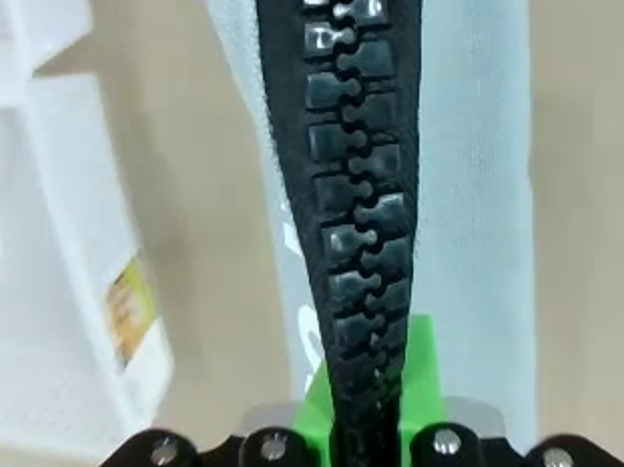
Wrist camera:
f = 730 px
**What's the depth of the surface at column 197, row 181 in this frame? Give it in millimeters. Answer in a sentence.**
In camera coordinates, the surface at column 197, row 181 has a depth of 374 mm.

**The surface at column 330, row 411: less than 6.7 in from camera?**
Yes

